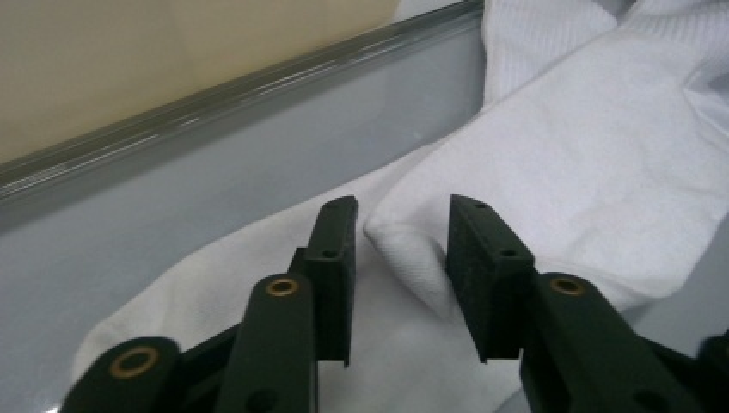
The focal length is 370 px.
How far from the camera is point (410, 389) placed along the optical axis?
10.3 cm

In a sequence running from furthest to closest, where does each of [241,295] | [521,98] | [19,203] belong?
[521,98] → [19,203] → [241,295]

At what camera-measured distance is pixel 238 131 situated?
146 mm

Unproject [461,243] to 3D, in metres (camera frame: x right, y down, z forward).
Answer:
(0.023, 0.009, 0.087)

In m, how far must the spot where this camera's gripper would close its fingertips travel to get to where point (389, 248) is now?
0.013

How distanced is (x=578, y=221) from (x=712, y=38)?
0.133 metres

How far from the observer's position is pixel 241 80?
0.150 meters

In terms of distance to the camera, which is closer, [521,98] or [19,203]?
[19,203]

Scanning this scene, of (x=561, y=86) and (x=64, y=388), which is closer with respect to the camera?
(x=64, y=388)

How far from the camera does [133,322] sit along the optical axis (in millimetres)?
92

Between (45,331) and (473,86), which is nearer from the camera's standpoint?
(45,331)

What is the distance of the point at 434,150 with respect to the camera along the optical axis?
0.438 feet

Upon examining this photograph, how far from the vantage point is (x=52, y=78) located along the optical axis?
10.8cm

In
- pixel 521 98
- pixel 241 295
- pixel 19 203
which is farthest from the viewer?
pixel 521 98

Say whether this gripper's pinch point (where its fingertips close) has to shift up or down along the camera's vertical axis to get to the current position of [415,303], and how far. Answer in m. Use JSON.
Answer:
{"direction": "down", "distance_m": 0.018}

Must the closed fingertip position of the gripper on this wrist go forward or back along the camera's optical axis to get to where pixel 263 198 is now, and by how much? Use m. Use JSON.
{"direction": "forward", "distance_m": 0.020}

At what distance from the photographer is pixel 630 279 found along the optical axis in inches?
4.35

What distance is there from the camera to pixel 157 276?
11.8cm

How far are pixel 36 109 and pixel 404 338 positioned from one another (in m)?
0.129

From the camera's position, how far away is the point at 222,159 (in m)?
0.140

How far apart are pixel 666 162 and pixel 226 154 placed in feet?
0.570

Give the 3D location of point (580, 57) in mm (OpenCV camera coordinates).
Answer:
(101, -70, 174)

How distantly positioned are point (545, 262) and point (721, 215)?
0.078 meters

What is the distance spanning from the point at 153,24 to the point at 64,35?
0.076ft

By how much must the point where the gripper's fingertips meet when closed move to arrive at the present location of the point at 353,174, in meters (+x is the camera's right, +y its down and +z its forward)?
(-0.014, -0.020, 0.027)

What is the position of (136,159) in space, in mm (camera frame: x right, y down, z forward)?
(-84, -18, 137)
